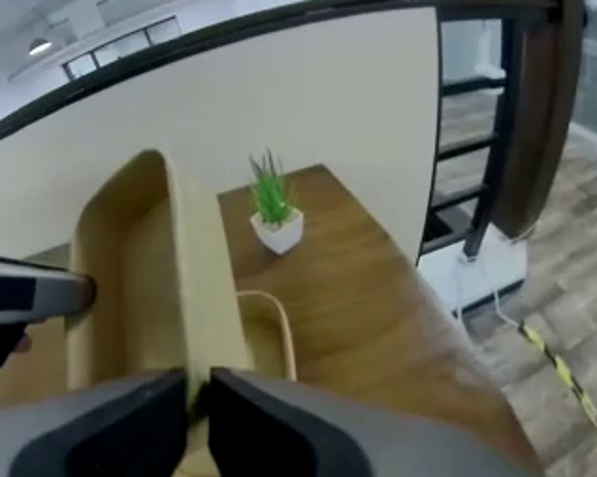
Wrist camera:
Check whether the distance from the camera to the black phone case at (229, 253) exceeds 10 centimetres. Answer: not in view
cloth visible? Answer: no
Is the spot at (428, 78) or is the spot at (162, 102) the farther one from the camera? Answer: the spot at (428, 78)
Point to any container, then give the depth in centimeters. Answer: (132, 255), 16.9 centimetres
